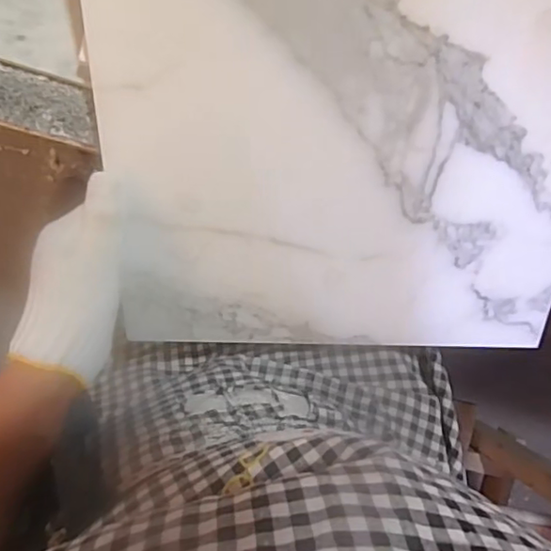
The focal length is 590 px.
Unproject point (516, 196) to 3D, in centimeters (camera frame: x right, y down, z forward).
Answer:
(15.4, -5.1, 36.8)

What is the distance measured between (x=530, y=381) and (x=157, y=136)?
44.04 inches

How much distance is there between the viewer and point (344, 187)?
0.37 meters

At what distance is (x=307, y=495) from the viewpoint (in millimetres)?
206

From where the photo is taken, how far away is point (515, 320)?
41.9cm

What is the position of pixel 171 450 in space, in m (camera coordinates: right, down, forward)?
(-0.060, 0.102, 0.344)

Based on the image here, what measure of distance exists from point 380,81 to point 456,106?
4.8 cm

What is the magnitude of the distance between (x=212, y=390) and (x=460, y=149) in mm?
224

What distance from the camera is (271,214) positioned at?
14.80 inches

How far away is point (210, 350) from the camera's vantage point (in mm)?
520

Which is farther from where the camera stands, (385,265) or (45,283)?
(385,265)

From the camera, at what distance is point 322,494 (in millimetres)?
206

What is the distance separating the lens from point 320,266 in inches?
15.62

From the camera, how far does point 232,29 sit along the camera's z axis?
1.048ft

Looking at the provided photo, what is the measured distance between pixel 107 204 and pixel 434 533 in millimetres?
257

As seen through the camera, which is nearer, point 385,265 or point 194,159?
point 194,159

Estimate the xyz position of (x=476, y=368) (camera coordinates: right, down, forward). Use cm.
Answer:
(44.4, 20.3, 127.7)

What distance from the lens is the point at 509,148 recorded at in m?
0.35

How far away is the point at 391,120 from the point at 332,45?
0.06m

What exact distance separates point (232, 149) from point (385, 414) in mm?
228
